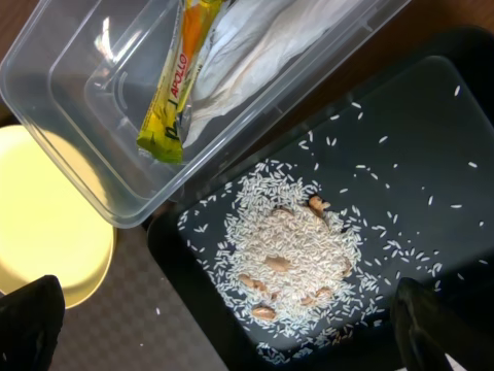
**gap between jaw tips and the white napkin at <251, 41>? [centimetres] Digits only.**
20.2

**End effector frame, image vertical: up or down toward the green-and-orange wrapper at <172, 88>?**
up

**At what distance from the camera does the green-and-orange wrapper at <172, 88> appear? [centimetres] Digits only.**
24.0

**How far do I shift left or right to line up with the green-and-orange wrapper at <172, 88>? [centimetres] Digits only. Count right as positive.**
-3.8

